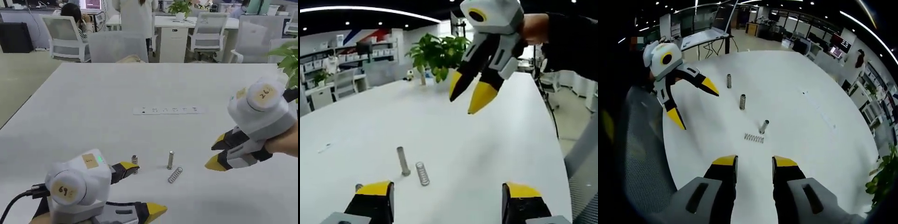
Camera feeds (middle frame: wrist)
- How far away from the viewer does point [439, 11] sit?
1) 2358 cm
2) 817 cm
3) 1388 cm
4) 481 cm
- 4
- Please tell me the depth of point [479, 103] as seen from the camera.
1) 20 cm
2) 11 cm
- 1
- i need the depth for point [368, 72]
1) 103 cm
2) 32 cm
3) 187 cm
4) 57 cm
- 3
